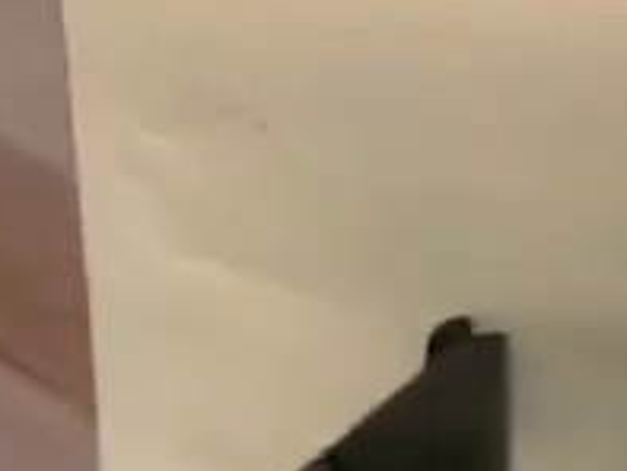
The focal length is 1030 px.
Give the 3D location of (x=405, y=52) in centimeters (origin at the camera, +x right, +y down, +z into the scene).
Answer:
(0.8, -1.6, 9.0)

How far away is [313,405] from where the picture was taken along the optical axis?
11.1 centimetres

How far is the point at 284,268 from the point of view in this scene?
106 millimetres

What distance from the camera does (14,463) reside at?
14.1 centimetres

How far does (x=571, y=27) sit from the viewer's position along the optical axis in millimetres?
81

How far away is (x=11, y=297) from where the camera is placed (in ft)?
0.422

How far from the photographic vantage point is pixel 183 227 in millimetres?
111

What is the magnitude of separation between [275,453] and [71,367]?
0.027 metres

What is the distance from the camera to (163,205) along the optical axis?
0.111 meters

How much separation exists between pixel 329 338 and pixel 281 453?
0.055 ft

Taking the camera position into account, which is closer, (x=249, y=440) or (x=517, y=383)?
(x=517, y=383)

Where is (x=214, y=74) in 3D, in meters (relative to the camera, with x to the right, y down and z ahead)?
(-0.009, -0.015, 0.101)

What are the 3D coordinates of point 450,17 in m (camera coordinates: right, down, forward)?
(0.012, -0.018, 0.086)

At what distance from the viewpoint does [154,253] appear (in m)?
0.114

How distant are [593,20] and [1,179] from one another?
0.070 m

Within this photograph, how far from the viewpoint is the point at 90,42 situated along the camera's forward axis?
4.25 inches
